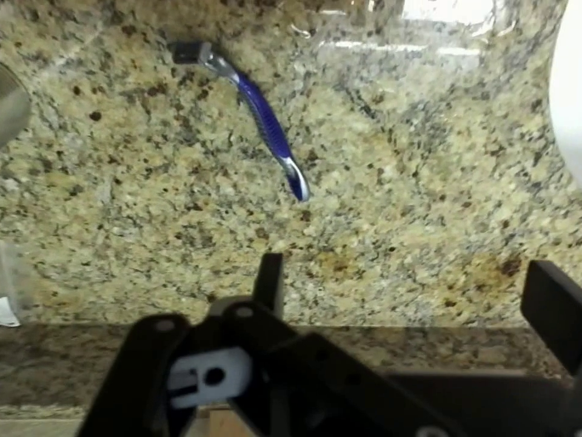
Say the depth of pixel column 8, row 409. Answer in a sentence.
The estimated depth of pixel column 8, row 409 from the camera is 331 millimetres.
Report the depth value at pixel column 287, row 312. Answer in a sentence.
Along the camera's viewing axis, pixel column 287, row 312 is 390 millimetres out.
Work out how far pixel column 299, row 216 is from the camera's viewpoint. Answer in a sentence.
The estimated depth of pixel column 299, row 216 from the camera is 328 millimetres.
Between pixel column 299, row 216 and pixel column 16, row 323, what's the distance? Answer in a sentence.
Taking depth into account, pixel column 299, row 216 and pixel column 16, row 323 are 256 millimetres apart.
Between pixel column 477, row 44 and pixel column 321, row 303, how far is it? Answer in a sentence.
Taking depth into account, pixel column 321, row 303 and pixel column 477, row 44 are 234 millimetres apart.
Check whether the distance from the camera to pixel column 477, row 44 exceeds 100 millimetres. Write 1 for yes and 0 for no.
1
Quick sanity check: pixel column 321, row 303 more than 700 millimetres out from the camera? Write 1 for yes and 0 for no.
0
